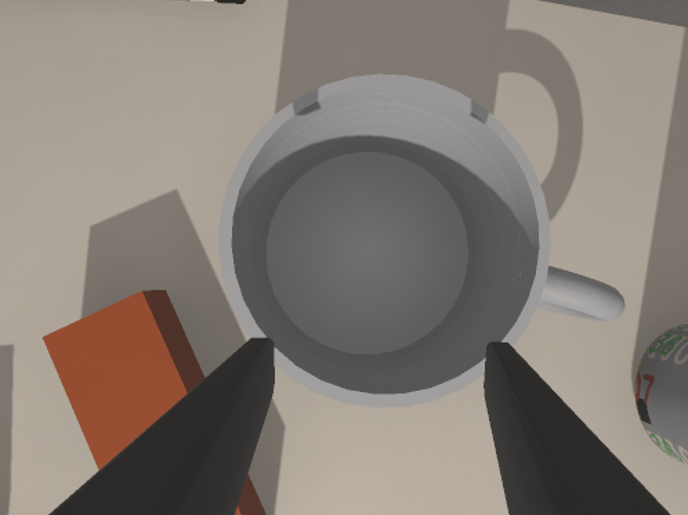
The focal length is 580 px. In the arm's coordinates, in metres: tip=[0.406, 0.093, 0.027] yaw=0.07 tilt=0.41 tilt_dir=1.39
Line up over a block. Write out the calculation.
Block: at (129, 374)
Where the gripper would land: (353, 321)
Error right in the image: about -0.068 m
Error up in the image: about -0.015 m
Image right, in the arm's axes = (cos(yaw), sin(yaw)) = (cos(0.07), sin(0.07)) = (0.998, 0.070)
Image up, in the arm's axes = (-sin(yaw), cos(yaw)) = (-0.070, 0.998)
Move = error right * image right + error up * image up = -0.068 * (0.998, 0.070) + (-0.015) * (-0.070, 0.998) = (-0.067, -0.020) m
New position = tip + move = (0.406, 0.093) + (-0.067, -0.020) = (0.339, 0.073) m
Length of the move = sqrt((-0.067)^2 + (-0.020)^2) = 0.070 m
Lined up before the move (within 0.02 m)? 0.070 >= 0.02, so no
